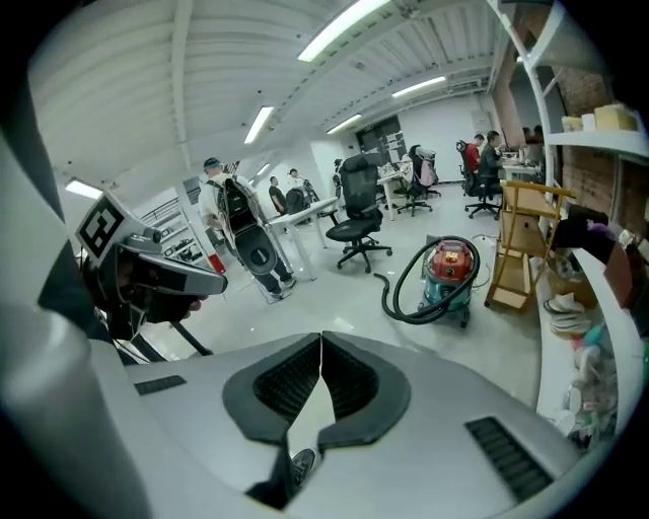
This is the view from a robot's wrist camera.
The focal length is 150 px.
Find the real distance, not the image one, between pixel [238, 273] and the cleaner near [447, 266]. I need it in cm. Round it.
The straight-line distance between pixel [238, 273] and the cleaner near [447, 266] is 341 centimetres.
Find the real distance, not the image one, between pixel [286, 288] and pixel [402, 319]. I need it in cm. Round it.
The straight-line distance between pixel [286, 288] and pixel [402, 319] is 143 centimetres.
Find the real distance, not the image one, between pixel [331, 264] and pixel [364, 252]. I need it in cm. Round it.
The straight-line distance between pixel [331, 264] and pixel [364, 252] is 51 centimetres.
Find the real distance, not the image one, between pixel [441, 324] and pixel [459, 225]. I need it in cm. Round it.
The straight-line distance between pixel [441, 324] and pixel [459, 225] is 172 centimetres.
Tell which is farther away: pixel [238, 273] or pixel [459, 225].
Of pixel [238, 273] and pixel [459, 225], the more remote from the camera is pixel [238, 273].
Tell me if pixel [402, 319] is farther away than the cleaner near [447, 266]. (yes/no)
Yes
